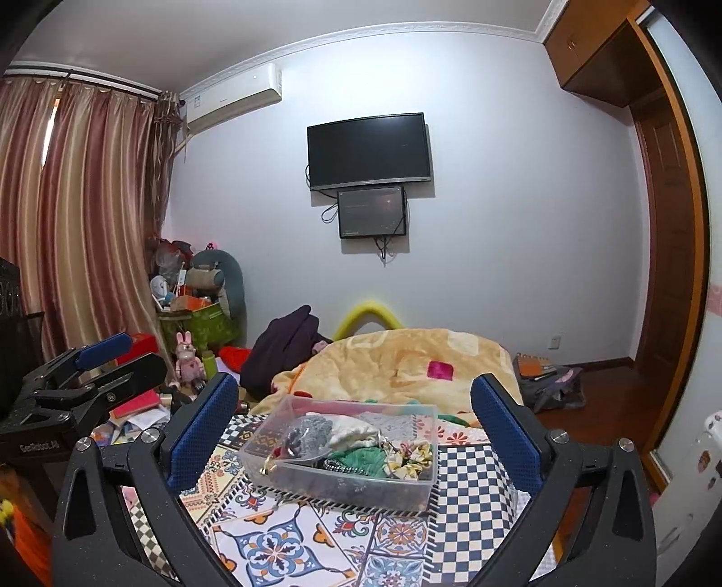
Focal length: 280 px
Along the depth axis, the surface at (x=215, y=288) lies beyond the floral scrunchie at (x=409, y=456) by 147cm.
The distance from the camera to the surface at (x=497, y=210) is 144cm.
Looking at the surface at (x=323, y=232) and the surface at (x=539, y=438), the one further back is the surface at (x=323, y=232).
Relative to the camera, the surface at (x=542, y=140) sits at a depth of 125cm.
The estimated depth of the surface at (x=291, y=126) from the camera is 159cm.
The camera depth at the surface at (x=262, y=263) is 186cm.
